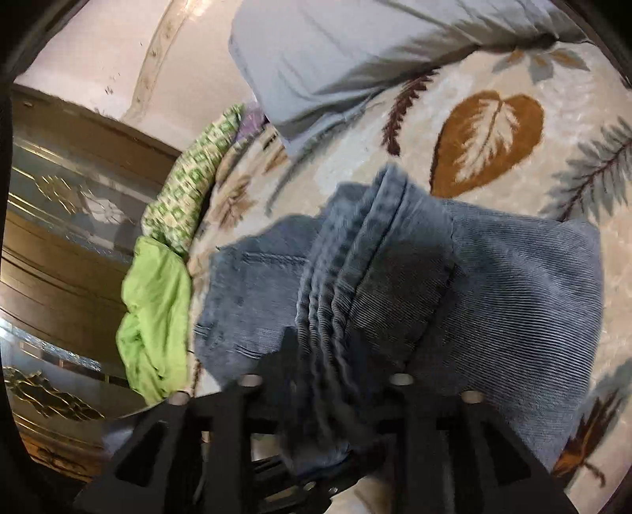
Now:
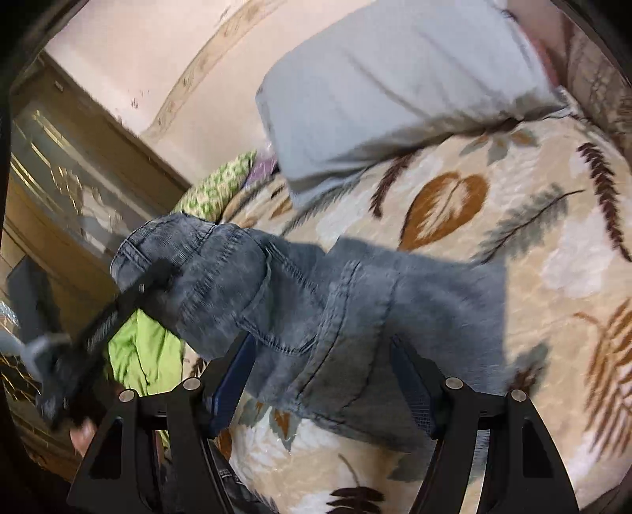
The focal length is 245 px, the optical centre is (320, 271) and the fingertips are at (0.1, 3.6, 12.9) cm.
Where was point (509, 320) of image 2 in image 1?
[602, 320]
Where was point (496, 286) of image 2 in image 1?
[596, 260]
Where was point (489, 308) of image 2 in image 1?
[591, 297]
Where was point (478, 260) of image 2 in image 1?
[552, 217]
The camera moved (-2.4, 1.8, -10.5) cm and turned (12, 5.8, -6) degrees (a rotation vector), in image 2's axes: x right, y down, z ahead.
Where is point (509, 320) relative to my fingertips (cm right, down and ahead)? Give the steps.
Match in image 1: (602, 320)
Lens distortion: too large to triangulate
Estimated depth: about 18.5 cm
Right of the camera: about 18.6 cm
Down from the camera: about 4.9 cm
From the fingertips = (right, down, depth) - fingertips = (18.6, 4.9, 18.5) - (0.1, 3.6, 12.9) = (18.5, 1.3, 5.6) cm
If I closed now, would that point be between the fingertips? no
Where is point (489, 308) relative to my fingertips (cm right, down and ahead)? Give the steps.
Match in image 1: (591, 297)
Lens distortion: too large to triangulate
Estimated depth: about 19.5 cm
Right of the camera: about 16.5 cm
Down from the camera: about 3.6 cm
From the fingertips = (right, down, depth) - fingertips = (16.5, 3.6, 19.5) - (0.1, 3.6, 12.9) = (16.4, 0.0, 6.6) cm
If I closed now, would that point be between the fingertips? no
